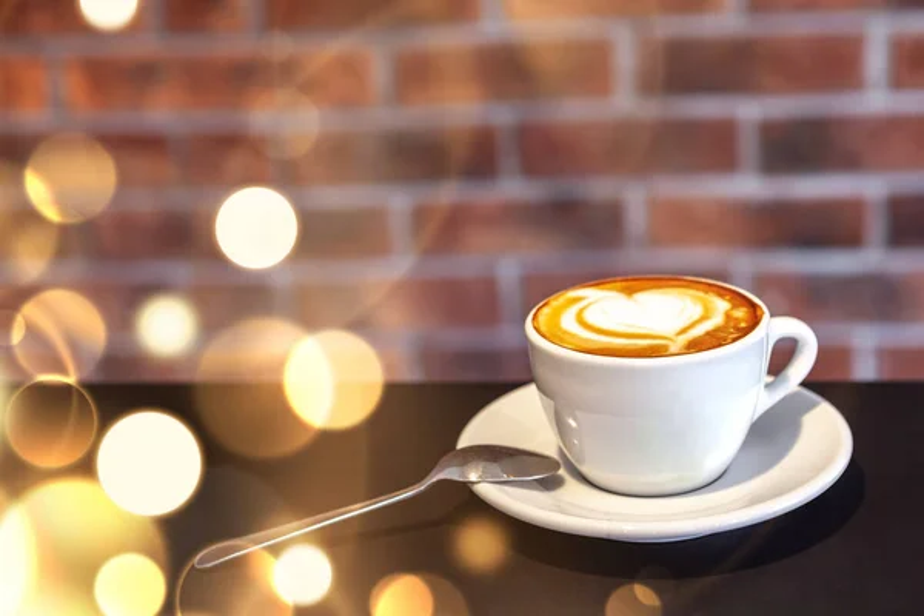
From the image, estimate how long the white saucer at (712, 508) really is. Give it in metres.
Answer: 0.146 metres
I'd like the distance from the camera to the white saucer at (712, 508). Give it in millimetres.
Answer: 645 millimetres
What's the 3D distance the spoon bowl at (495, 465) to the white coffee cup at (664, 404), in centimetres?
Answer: 7.6 centimetres
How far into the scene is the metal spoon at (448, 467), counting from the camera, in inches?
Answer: 26.3 inches
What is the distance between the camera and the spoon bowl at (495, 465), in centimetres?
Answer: 66.9 centimetres
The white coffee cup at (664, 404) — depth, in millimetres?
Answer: 637 millimetres
